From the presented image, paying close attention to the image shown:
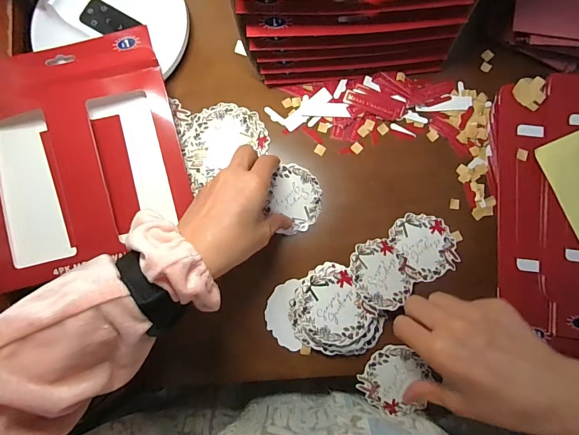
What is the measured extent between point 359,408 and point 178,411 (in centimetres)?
22.4

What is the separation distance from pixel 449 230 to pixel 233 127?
0.827 ft

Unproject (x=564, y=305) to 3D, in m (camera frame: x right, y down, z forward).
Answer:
(0.256, 0.082, 0.329)

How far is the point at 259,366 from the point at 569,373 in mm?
247

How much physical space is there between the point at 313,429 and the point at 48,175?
0.362 meters

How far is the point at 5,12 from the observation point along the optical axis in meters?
0.405

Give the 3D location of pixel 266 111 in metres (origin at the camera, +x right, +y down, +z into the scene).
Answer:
(-0.025, -0.116, 0.389)

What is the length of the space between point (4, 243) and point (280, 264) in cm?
26.5

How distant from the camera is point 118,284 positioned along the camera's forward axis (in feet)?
0.731

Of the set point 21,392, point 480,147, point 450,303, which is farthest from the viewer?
point 480,147

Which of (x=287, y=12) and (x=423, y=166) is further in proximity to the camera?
(x=423, y=166)

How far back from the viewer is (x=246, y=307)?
357 mm

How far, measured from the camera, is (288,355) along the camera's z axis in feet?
1.157

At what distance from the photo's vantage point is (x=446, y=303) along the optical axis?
0.284 metres

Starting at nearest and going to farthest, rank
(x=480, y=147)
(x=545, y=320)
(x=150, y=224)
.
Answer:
(x=150, y=224)
(x=545, y=320)
(x=480, y=147)

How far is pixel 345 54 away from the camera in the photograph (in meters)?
0.364

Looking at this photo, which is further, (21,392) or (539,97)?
(539,97)

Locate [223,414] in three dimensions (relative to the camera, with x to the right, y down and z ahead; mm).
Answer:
(-80, 238, 428)

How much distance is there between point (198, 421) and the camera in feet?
1.354

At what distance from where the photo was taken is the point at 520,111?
355mm

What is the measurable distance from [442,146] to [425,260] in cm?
12.4

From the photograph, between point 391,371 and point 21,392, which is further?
point 391,371

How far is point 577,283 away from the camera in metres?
0.333
